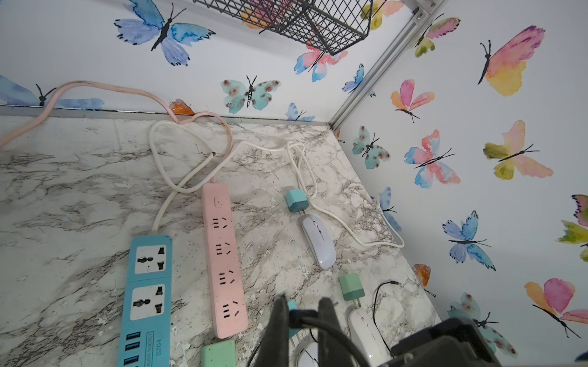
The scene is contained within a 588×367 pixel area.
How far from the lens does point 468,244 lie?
56.0 centimetres

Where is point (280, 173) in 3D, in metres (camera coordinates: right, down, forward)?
(-0.032, -0.021, 0.534)

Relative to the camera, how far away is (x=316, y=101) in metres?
0.683

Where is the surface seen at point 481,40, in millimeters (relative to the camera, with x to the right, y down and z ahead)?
(437, -312, 494)

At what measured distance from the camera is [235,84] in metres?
0.491

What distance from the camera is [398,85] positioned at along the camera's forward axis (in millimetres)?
648

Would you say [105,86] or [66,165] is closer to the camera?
[66,165]

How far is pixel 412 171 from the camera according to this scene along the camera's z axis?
646 mm

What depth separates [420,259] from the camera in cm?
65.9

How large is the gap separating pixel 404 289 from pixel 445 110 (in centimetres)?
45.8

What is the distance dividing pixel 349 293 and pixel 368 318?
0.201 feet

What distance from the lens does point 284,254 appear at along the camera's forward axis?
429mm

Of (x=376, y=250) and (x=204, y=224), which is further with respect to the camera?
(x=376, y=250)

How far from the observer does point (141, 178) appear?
0.363m

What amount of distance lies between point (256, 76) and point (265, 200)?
0.892 feet

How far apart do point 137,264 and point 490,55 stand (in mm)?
781

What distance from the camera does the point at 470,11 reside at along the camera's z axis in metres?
0.503

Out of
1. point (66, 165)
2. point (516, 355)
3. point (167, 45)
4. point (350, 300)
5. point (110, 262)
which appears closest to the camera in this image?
point (110, 262)

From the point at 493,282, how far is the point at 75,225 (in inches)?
33.64

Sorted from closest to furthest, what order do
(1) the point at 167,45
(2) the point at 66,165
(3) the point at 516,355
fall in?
(2) the point at 66,165, (1) the point at 167,45, (3) the point at 516,355

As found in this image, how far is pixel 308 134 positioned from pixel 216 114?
0.283 meters

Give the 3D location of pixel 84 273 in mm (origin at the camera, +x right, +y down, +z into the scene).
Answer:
(-265, 106, 274)

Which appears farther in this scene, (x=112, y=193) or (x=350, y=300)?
(x=350, y=300)
